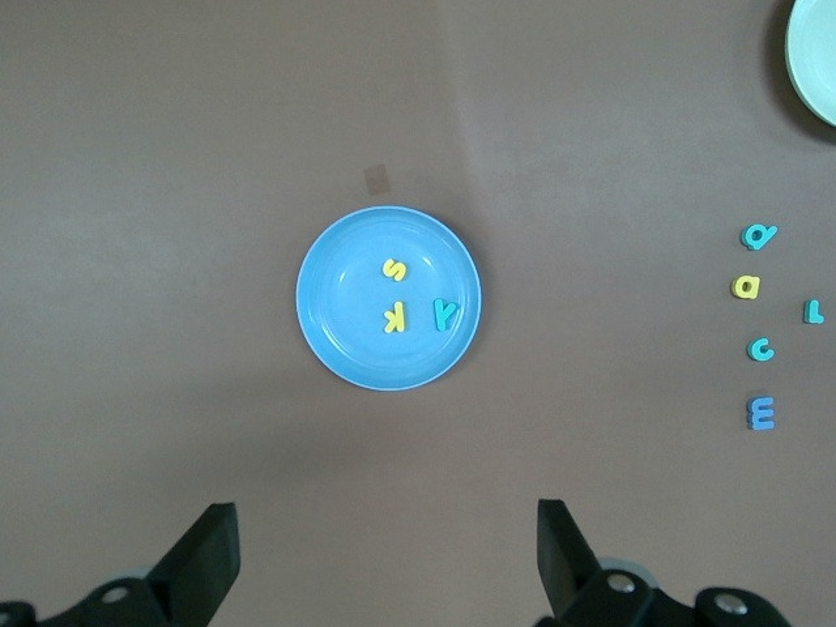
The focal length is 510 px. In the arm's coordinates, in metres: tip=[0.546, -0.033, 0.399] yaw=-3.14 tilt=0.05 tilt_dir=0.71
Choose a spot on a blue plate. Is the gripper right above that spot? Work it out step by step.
Blue plate: pixel (382, 257)
Going straight down, the gripper lands at: (427, 330)
Offset right in the picture ≈ -0.049 m
Offset up in the picture ≈ 0.081 m
Picture right, in the arm's axes = (cos(yaw), sin(yaw)) = (cos(-3.14), sin(-3.14)) = (-1.000, -0.002)
Picture up, in the arm's axes = (-sin(yaw), cos(yaw)) = (0.002, -1.000)
Move = offset right × picture right + offset up × picture up = -0.049 × (-1.000, -0.002) + 0.081 × (0.002, -1.000) = (0.049, -0.081) m
New position = tip + move = (0.546, -0.033) + (0.049, -0.081) = (0.595, -0.114) m
Distance to move = √(0.049² + (-0.081)²) = 0.095 m
Lined up (within 0.02 m)? 0.095 ≥ 0.02, so no
